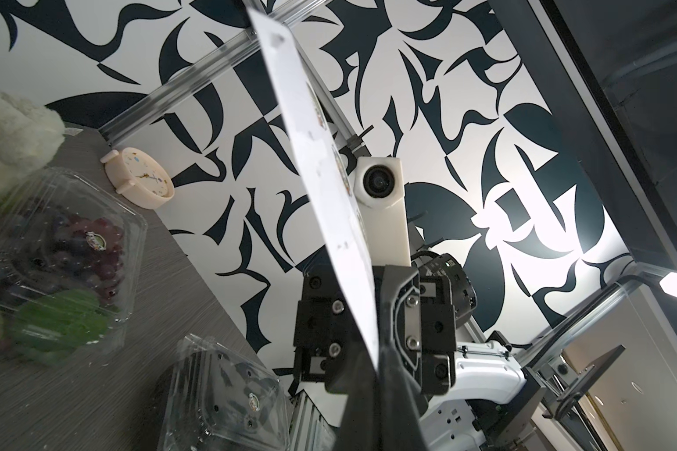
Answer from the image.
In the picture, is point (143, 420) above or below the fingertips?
Below
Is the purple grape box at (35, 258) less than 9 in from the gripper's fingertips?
No
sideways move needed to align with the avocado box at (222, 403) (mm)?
Left: 198 mm
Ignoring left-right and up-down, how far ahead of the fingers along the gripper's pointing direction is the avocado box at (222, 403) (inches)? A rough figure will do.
7 in
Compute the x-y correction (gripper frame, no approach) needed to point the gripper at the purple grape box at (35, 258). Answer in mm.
Left: 332 mm / down: 89 mm
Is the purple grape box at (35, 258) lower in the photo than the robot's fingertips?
No
